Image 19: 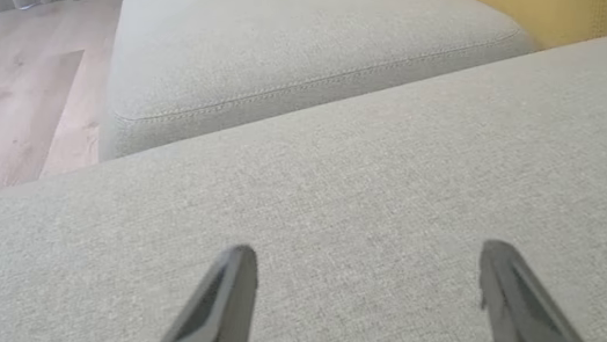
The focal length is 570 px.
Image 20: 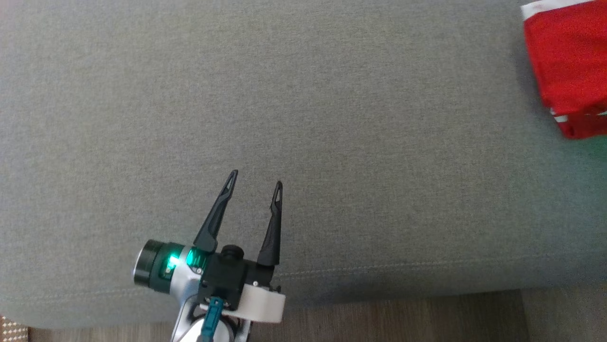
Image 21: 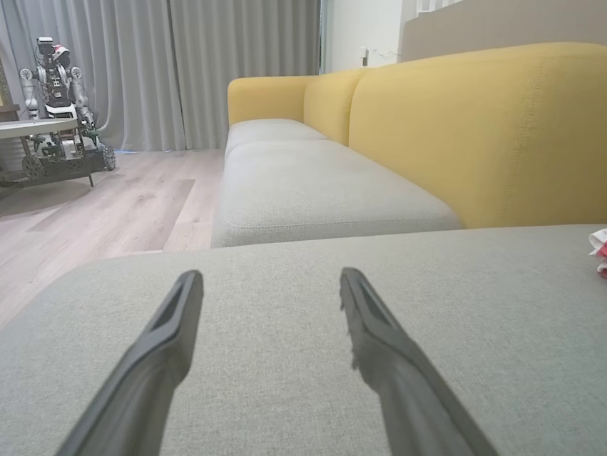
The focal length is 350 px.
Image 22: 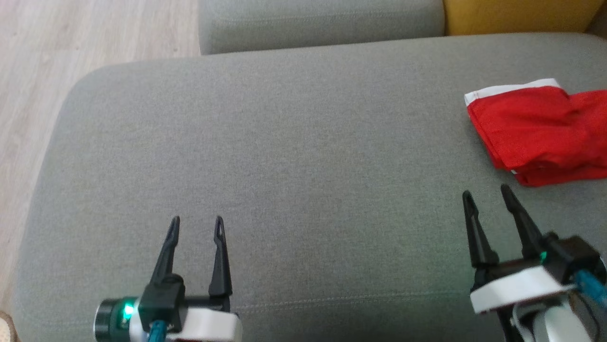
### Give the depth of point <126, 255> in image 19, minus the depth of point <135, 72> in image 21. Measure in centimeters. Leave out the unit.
-314.1

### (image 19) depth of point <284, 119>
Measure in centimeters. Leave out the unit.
46.5

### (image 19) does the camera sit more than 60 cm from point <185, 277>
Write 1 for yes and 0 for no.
0

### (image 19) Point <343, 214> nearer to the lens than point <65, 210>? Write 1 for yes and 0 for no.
1

